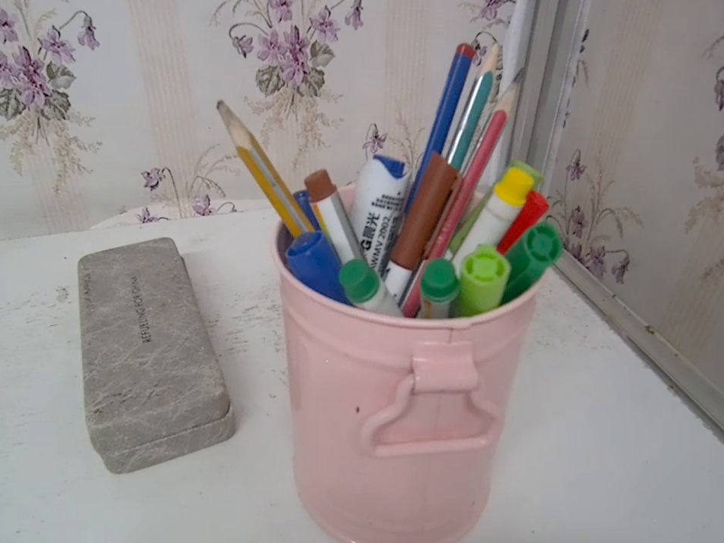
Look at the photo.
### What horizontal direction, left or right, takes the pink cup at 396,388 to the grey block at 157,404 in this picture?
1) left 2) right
1)

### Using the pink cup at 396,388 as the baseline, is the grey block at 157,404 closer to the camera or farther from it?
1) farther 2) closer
1)

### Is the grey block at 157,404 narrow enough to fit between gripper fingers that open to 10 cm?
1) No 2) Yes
2)

